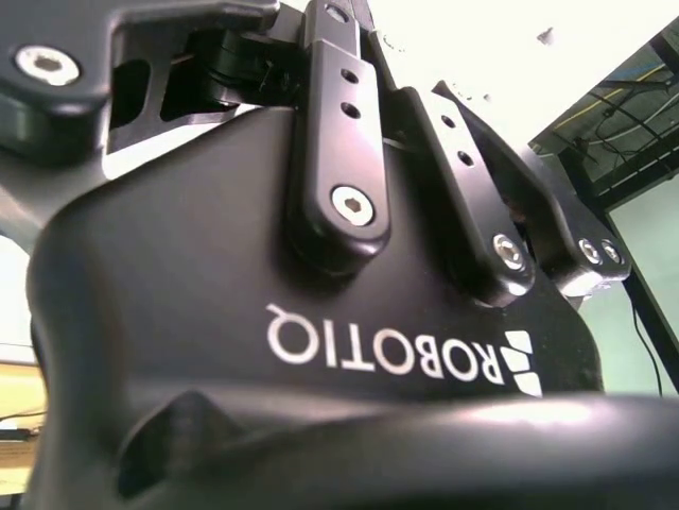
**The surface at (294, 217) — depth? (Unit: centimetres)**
Roughly 7.5 centimetres from the viewpoint.

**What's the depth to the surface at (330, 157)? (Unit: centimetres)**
Maybe 8.2 centimetres.

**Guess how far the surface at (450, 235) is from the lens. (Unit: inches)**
It's roughly 3.6 inches from the lens.

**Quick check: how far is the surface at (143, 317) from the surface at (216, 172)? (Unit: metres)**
Best guess: 0.032 metres.

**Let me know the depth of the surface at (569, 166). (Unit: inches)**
51.4 inches.

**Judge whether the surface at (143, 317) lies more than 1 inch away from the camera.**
yes

